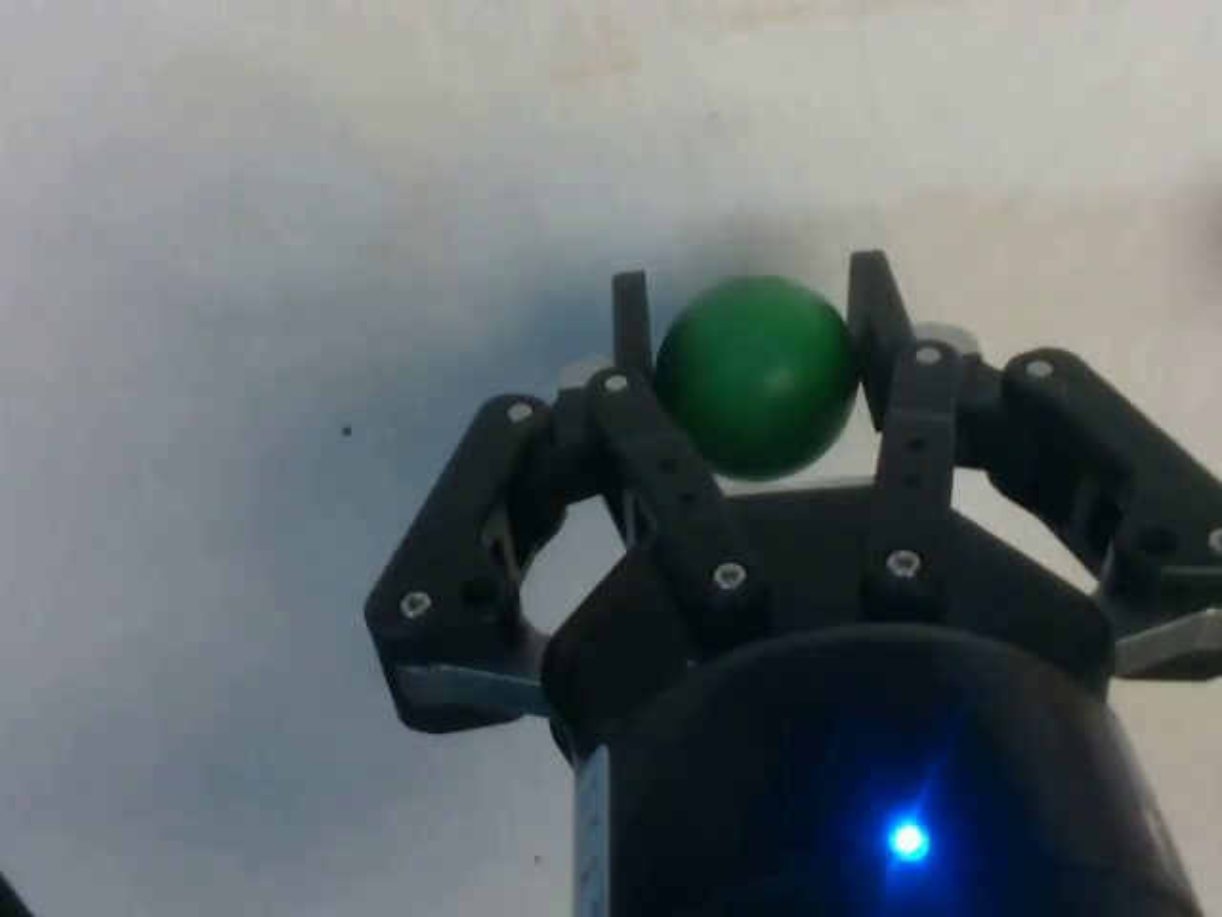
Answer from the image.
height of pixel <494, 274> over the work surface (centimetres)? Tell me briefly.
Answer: Relative to the work surface, the height of pixel <494, 274> is 0.0 cm.
